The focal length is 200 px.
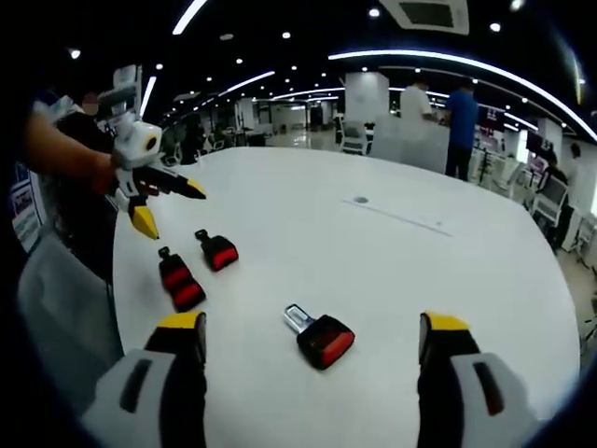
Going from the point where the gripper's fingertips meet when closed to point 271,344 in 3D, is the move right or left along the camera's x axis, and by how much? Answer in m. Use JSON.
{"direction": "left", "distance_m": 0.042}

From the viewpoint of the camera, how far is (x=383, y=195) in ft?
1.820

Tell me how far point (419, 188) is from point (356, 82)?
5428 mm

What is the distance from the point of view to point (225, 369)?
6.48 inches

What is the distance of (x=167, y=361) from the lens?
0.053m

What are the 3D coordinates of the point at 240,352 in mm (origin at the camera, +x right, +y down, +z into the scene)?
(-75, 142, 185)

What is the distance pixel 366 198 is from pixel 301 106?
6.321 meters

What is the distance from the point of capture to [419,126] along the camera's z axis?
0.856 meters

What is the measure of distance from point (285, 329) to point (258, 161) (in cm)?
95.6

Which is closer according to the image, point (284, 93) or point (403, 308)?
point (403, 308)

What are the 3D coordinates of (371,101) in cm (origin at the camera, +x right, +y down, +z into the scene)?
(179.5, -344.1, 428.4)

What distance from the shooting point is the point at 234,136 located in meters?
4.835

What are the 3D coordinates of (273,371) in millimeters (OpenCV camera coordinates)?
(-33, 153, 168)

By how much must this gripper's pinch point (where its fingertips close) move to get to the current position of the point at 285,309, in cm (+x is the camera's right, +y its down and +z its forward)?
(-2.9, 4.1, 11.1)

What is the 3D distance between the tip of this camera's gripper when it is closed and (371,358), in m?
0.119

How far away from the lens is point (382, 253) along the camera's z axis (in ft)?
1.083

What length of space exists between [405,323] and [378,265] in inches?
4.52

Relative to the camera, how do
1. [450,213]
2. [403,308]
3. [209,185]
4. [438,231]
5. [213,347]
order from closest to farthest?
[213,347]
[403,308]
[438,231]
[450,213]
[209,185]

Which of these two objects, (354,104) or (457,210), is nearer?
(457,210)

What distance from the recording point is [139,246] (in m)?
0.362

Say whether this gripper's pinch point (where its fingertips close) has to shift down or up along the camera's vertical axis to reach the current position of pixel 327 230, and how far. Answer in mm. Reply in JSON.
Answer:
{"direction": "up", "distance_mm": 59}

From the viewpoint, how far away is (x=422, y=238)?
14.24 inches

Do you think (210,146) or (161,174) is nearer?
(161,174)

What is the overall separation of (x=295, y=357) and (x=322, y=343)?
0.038m

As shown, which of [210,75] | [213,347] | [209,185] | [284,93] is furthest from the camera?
[284,93]

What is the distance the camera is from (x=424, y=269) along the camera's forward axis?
0.287 m

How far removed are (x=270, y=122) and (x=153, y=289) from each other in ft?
21.193
